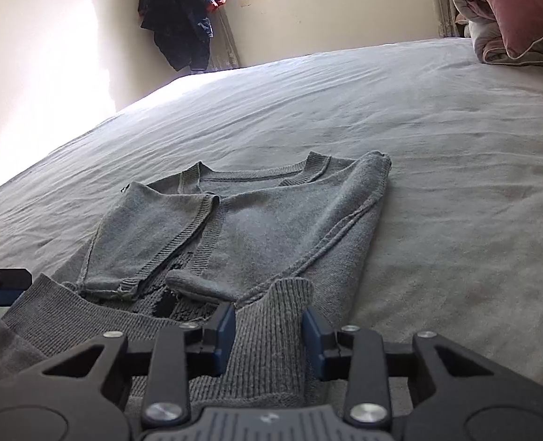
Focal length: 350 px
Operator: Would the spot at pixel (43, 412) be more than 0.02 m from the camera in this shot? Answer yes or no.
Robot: Yes
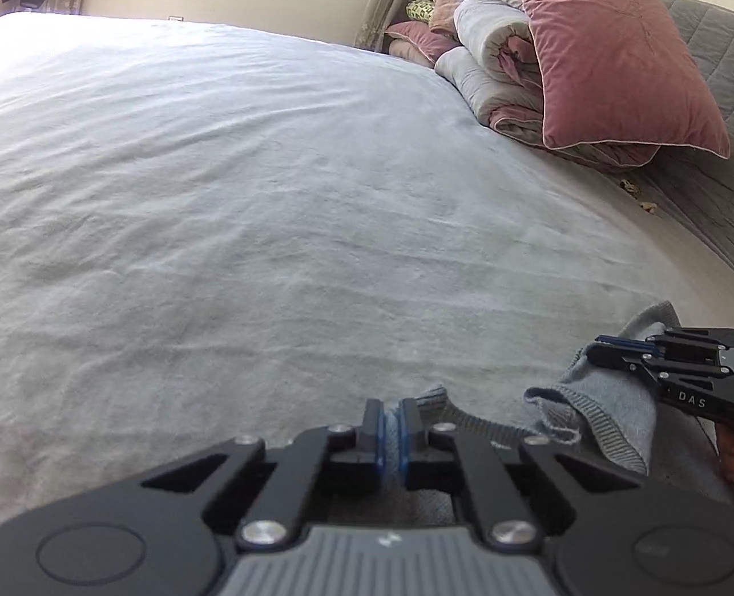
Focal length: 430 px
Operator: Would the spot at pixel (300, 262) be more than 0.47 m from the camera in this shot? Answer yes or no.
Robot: No
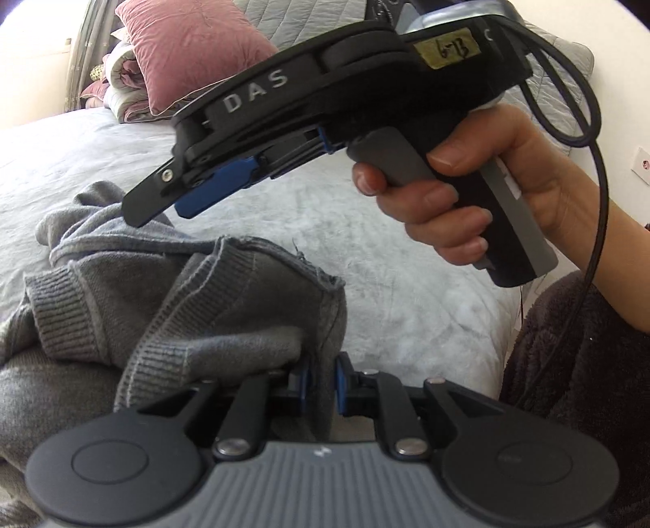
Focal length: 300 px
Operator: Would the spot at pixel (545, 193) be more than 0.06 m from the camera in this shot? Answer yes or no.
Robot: Yes
